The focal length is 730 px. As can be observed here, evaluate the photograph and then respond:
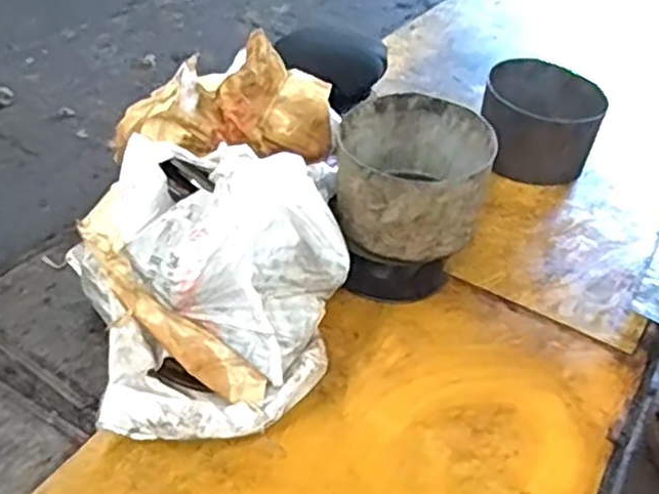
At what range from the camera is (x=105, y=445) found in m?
1.09

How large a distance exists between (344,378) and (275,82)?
56.0cm

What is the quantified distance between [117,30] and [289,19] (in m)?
0.53

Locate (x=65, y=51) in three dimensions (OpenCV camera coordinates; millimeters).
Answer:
(-736, -544, 2008)

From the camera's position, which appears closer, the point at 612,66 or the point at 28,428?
the point at 28,428

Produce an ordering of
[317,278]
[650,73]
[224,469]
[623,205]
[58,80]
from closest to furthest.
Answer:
1. [224,469]
2. [317,278]
3. [623,205]
4. [58,80]
5. [650,73]

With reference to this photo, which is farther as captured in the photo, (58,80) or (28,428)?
(58,80)

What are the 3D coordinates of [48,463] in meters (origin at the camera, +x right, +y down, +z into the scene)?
(-0.413, 0.318, 1.058)

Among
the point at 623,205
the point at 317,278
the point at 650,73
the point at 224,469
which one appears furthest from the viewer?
the point at 650,73

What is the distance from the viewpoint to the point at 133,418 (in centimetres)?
110.1

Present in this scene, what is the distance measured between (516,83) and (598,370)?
2.529 feet

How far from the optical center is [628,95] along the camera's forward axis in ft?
7.00

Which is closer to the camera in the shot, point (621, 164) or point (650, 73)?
point (621, 164)

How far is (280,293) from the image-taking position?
3.977ft

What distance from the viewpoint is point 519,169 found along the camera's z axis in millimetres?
1744

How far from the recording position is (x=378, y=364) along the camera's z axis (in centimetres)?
127.8

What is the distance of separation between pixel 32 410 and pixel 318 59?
38.32 inches

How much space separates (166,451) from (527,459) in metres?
0.56

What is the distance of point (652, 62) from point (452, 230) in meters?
1.43

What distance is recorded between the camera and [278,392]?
1.18 meters

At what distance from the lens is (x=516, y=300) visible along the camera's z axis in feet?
4.72

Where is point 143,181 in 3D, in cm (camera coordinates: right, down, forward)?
(-30.5, -10.7, 118.9)

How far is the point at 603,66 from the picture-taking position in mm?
2292
